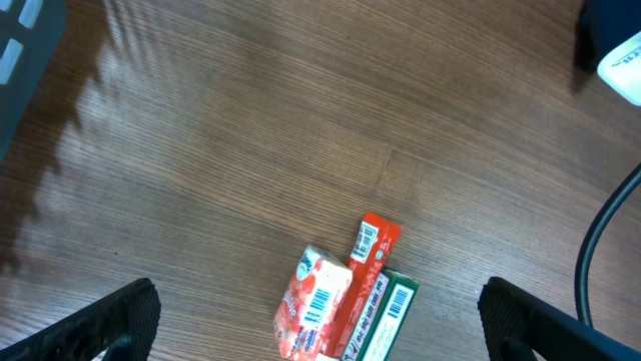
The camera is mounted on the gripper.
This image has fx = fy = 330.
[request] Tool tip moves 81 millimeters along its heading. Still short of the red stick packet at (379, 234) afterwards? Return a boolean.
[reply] true
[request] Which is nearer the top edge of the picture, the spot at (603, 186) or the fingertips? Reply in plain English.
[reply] The spot at (603, 186) is closer to the top edge than the fingertips.
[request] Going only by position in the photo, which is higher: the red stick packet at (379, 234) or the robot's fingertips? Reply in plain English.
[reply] In the photo, the red stick packet at (379, 234) appears higher than the robot's fingertips.
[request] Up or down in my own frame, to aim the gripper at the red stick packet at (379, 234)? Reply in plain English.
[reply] The gripper should go down.
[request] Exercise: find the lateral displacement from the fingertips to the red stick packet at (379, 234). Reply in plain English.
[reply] My estimate is 50 millimeters right.
